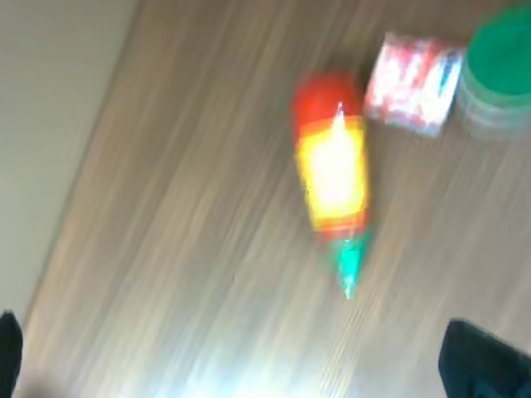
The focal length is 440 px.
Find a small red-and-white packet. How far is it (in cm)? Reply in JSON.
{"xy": [416, 74], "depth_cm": 38.1}
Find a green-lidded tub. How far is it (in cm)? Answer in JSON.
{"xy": [516, 52], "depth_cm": 29.9}
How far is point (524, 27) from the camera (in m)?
0.298
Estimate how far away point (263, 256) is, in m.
0.447
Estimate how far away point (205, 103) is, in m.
0.494
